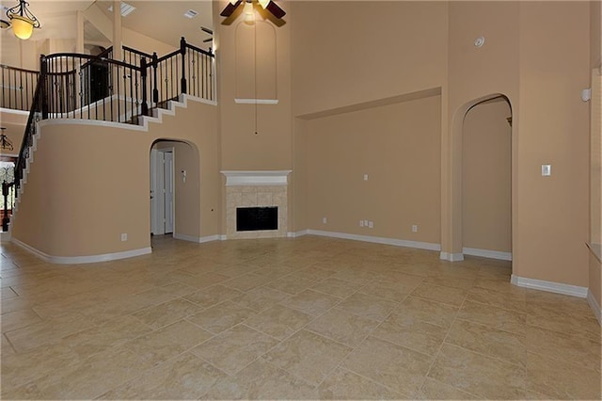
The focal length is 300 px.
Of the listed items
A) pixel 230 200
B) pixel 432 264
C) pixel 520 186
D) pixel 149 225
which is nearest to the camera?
pixel 520 186

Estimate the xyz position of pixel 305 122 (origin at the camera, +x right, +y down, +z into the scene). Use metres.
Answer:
(0.11, -1.97, 7.57)

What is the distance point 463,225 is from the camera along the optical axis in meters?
5.49

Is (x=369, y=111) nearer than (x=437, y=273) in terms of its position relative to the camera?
No

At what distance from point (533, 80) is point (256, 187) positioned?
5.33 m

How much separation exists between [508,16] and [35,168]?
7.72 metres

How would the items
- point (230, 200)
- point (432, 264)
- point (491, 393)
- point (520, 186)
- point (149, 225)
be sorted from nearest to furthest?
point (491, 393) → point (520, 186) → point (432, 264) → point (149, 225) → point (230, 200)

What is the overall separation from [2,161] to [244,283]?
10242 mm

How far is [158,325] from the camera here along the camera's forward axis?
272 centimetres

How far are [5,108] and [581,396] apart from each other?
1253 centimetres

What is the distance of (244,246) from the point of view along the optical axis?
20.5 ft

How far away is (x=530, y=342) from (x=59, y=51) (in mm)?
13153

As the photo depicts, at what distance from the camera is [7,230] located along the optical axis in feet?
23.0

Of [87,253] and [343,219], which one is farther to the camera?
[343,219]

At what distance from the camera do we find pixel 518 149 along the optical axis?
3768 millimetres

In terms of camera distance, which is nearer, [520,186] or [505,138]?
[520,186]

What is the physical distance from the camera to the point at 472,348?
7.63ft

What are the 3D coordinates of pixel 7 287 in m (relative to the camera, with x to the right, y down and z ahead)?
(-3.72, 1.10, 3.78)

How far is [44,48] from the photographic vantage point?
31.2 feet

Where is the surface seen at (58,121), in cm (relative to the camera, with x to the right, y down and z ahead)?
(-386, -125, 475)

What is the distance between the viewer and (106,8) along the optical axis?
7918 millimetres

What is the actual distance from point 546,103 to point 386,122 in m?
3.02

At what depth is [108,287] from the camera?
3.73 meters
